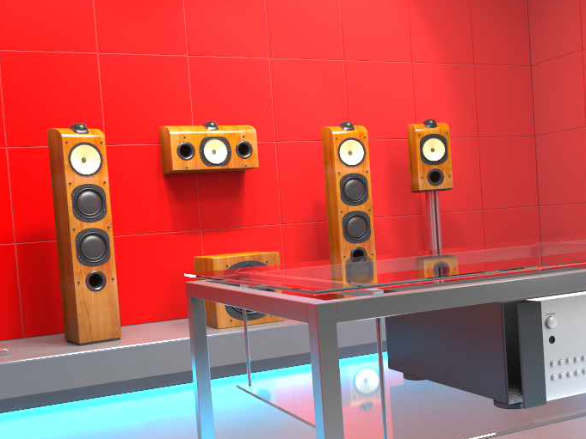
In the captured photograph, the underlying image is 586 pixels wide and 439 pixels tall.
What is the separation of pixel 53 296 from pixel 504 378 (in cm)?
346

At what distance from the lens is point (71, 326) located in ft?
12.1

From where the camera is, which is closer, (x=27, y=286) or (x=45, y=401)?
(x=45, y=401)

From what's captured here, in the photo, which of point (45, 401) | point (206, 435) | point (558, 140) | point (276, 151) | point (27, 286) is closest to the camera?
point (206, 435)

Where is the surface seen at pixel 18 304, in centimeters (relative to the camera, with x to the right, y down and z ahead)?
(-143, 45, 404)

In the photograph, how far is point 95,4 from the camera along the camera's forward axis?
4.25 metres

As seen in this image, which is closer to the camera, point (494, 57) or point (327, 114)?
point (327, 114)

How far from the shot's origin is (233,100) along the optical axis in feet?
14.9

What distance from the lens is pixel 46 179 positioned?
412 cm

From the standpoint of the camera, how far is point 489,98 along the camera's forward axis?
5.27 meters

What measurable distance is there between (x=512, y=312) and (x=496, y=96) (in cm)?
451

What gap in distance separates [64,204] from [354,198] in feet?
5.04

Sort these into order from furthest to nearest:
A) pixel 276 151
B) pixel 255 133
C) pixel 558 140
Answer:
1. pixel 558 140
2. pixel 276 151
3. pixel 255 133

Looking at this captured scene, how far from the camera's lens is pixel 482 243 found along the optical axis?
5215 mm

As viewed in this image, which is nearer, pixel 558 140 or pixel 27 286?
pixel 27 286

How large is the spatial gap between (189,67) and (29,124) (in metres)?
0.94

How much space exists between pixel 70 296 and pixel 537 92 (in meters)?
3.51

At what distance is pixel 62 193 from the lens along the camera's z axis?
3661 millimetres

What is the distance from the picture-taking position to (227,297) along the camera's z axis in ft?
3.74

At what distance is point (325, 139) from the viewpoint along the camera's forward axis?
436cm

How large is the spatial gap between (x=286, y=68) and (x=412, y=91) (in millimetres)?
895

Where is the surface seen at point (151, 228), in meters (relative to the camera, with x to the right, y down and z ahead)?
(-0.79, 0.05, 4.33)

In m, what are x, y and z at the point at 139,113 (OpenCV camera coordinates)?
(-0.85, -0.59, 4.32)
